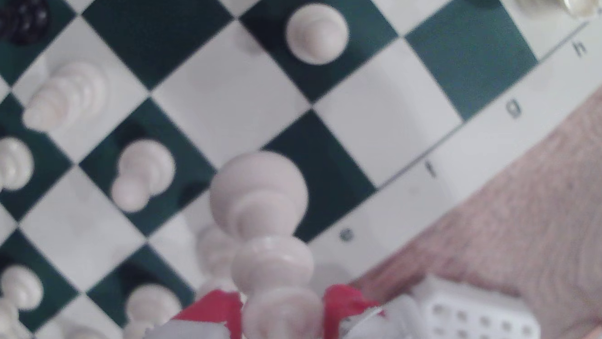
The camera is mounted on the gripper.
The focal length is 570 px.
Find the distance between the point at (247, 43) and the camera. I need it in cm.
Approximately 17.3 centimetres.
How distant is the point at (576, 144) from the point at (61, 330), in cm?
approx 21.6 centimetres
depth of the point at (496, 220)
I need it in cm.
About 19.9 centimetres from the camera.
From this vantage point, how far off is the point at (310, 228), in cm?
19.3 centimetres.
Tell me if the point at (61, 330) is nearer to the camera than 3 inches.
No.
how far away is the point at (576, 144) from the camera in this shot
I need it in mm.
190 millimetres from the camera.
